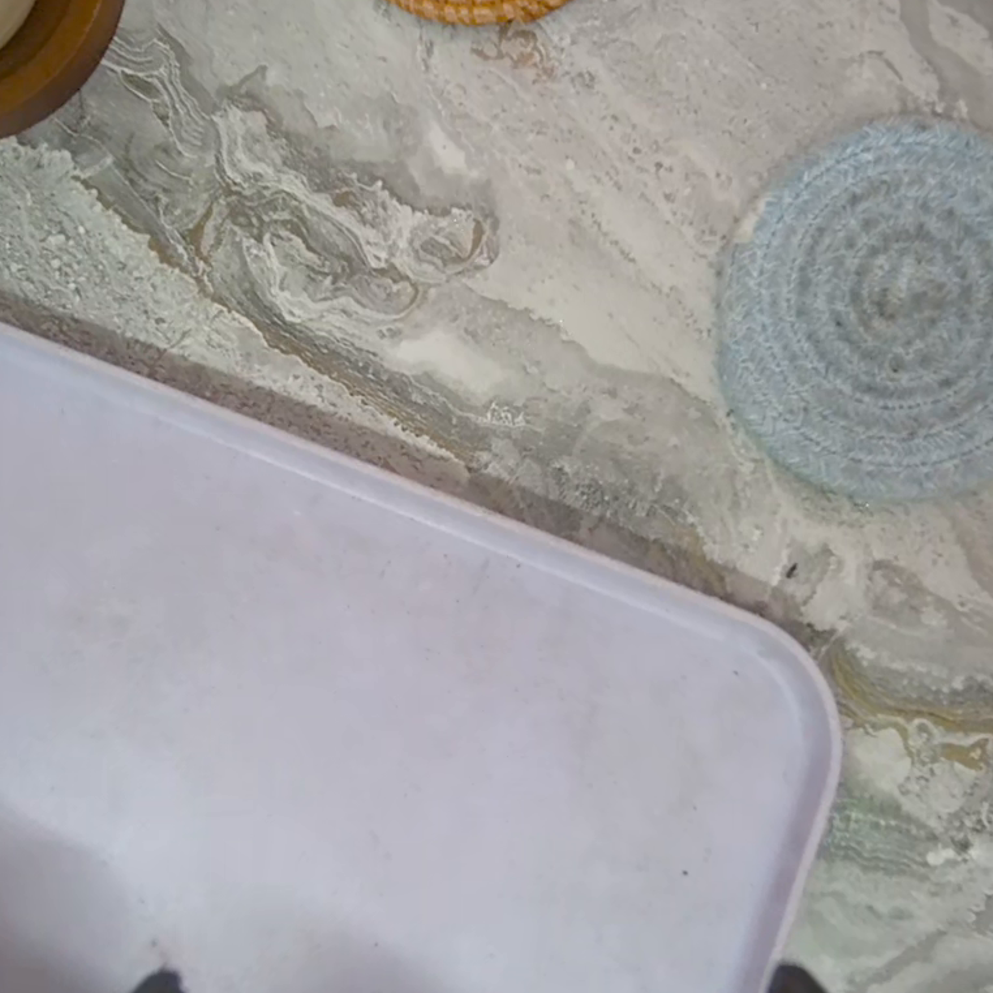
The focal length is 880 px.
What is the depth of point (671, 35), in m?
0.279
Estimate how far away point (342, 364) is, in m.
0.280
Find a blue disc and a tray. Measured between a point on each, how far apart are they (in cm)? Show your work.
Blue disc: at (908, 296), depth: about 25.9 cm
Tray: at (39, 692), depth: about 27.6 cm
Offset across the image: about 28.7 cm
Depth offset = 27.6 - 25.9 = 1.7 cm
Total distance = sqrt(offset across the image^2 + depth offset^2) = sqrt(28.7^2 + 1.7^2) = 28.8 cm
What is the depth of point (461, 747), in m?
0.262
